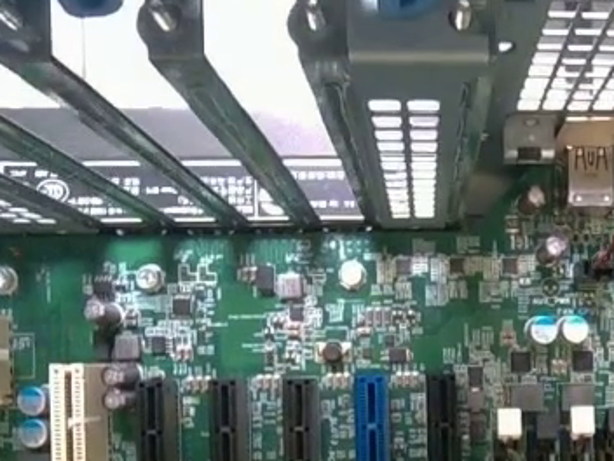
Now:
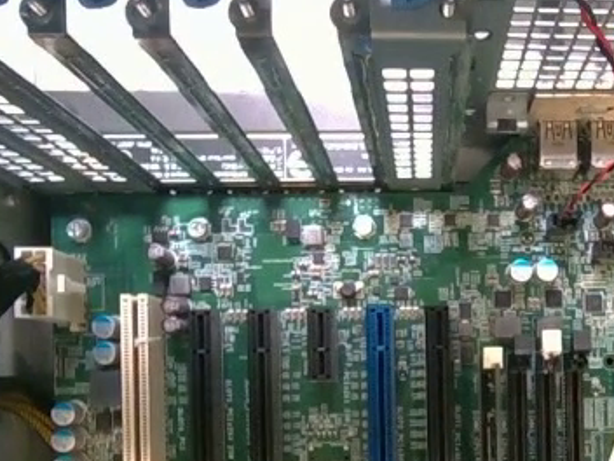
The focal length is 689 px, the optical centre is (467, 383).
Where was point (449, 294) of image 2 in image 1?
[455, 356]
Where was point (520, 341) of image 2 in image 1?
[543, 417]
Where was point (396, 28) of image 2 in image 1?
[388, 48]
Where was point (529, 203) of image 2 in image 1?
[554, 247]
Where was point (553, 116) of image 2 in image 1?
[585, 141]
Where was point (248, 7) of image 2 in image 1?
[166, 17]
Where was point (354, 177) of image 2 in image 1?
[340, 214]
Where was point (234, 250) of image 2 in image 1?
[194, 304]
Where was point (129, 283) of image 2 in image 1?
[65, 345]
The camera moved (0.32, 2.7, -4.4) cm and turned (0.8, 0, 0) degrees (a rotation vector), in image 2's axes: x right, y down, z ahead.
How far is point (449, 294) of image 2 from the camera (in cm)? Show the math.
In image 1: (455, 356)
Lens distortion: small
Without the rotation = (455, 356) rotated by (-0.8, 0, 0) degrees = (455, 366)
Shift in y = 366 - 294 = 72 px
Pixels from centre = 366 - 383 = -17 px
Depth = (focal length * move down - pixels from centre * move ahead) / shift = (689 * 2.7 - (-17) * (-4.4)) / 72 = (1860.3 - 74.8) / 72 = 1785.5 / 72 = 24.8 cm
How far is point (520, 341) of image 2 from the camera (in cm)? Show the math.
In image 1: (543, 417)
Lens distortion: small
Without the rotation = (543, 417) rotated by (-0.8, 0, 0) degrees = (543, 427)
Shift in y = 427 - 341 = 86 px
Pixels from centre = 427 - 383 = 44 px
Depth = (focal length * move down - pixels from centre * move ahead) / shift = (689 * 2.7 - 44 * (-4.4)) / 86 = (1860.3 - (-193.6)) / 86 = 2053.9 / 86 = 23.9 cm
